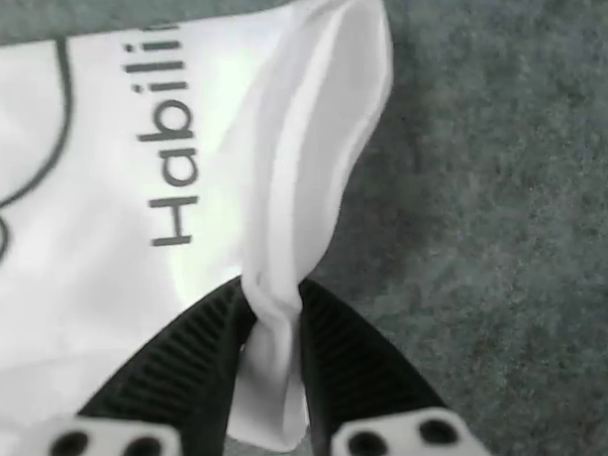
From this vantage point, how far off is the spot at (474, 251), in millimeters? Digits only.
165
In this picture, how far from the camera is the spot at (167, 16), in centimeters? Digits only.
14.8
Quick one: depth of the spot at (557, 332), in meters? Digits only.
0.173
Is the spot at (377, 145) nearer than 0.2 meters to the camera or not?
Yes
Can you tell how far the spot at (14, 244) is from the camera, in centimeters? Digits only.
15.0
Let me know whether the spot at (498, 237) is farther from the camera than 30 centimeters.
No
